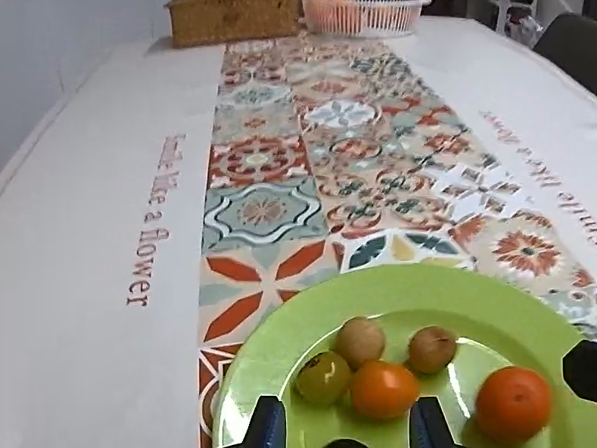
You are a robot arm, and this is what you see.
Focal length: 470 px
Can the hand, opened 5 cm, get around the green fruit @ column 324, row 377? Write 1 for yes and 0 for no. 1
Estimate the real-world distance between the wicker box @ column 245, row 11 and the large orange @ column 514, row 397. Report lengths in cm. The distance is about 84.4 cm.
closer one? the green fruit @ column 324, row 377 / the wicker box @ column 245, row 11 The closer one is the green fruit.
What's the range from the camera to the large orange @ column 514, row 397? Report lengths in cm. That's 21.1 cm.
